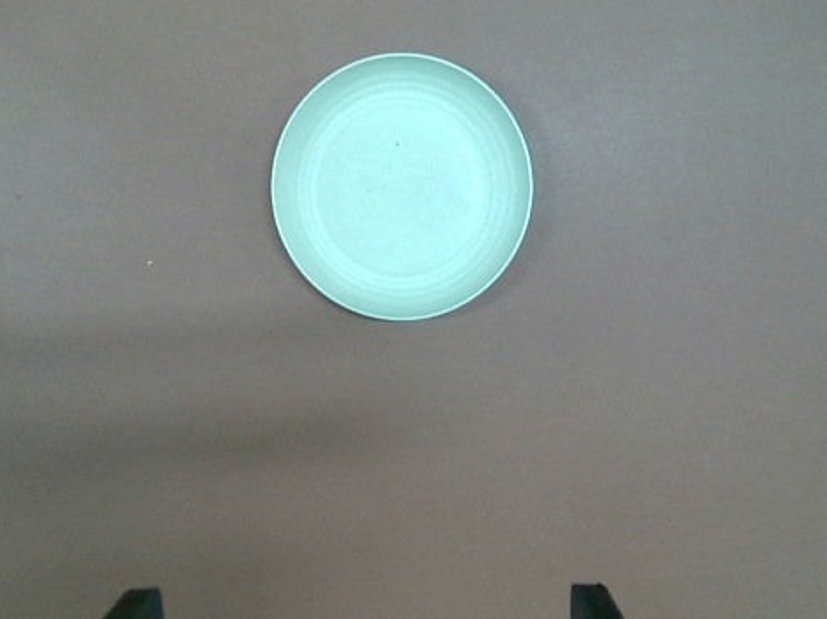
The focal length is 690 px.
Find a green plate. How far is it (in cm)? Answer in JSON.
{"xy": [402, 166], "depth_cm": 60.8}
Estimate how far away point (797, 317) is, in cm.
62.8
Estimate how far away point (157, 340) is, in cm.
64.4
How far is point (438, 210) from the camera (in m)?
0.614
